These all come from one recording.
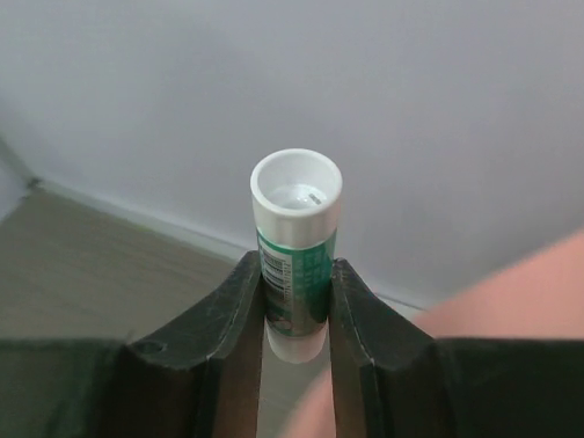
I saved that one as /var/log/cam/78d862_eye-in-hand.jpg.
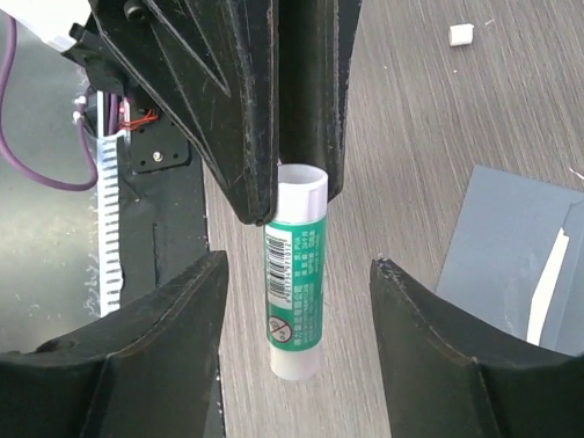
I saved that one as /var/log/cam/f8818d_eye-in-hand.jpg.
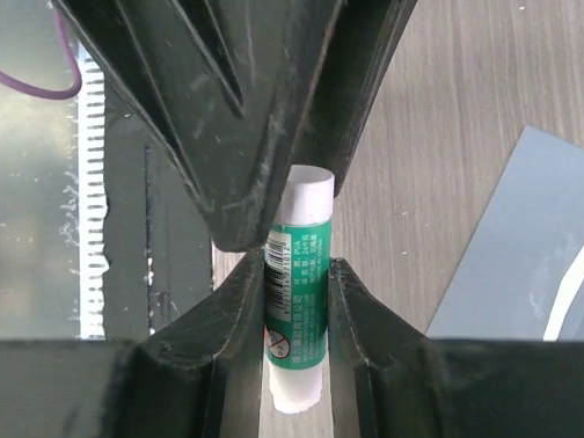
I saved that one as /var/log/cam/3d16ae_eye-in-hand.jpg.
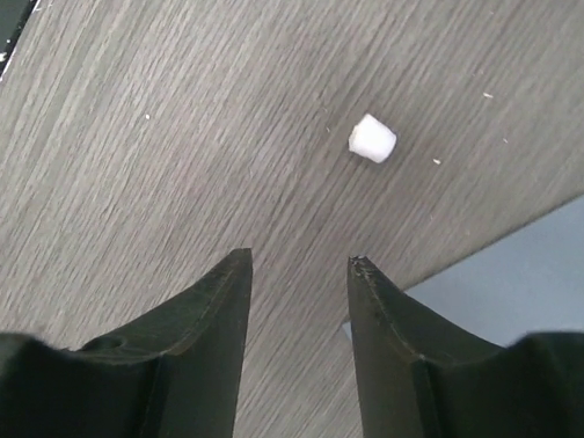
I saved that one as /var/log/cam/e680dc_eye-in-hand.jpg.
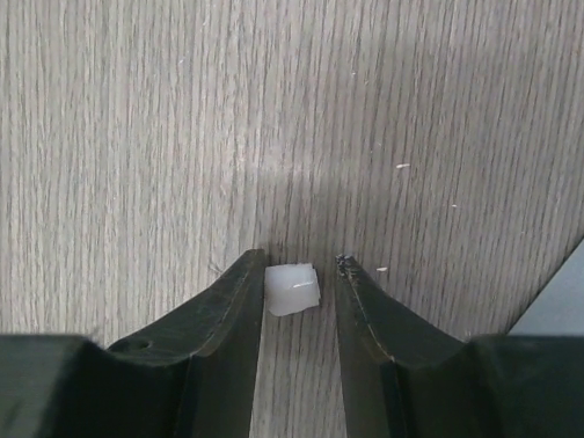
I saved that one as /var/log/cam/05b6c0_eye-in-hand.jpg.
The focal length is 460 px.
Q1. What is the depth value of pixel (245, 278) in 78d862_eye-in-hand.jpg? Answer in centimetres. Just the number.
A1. 12.1

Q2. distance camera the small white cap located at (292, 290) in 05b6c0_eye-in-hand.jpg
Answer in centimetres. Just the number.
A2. 14.7

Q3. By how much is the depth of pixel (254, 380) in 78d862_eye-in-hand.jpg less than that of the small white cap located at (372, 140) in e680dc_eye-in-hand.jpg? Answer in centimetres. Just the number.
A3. 7.0

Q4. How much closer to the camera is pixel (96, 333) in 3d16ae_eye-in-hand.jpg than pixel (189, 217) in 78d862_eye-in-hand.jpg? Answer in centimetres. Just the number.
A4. 30.5

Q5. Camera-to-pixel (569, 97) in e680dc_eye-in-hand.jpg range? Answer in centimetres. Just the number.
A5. 18.9

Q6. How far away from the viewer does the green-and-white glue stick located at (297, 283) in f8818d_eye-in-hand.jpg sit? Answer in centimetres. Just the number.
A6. 14.0

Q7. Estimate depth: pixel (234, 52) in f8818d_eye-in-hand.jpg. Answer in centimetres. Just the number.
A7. 11.2

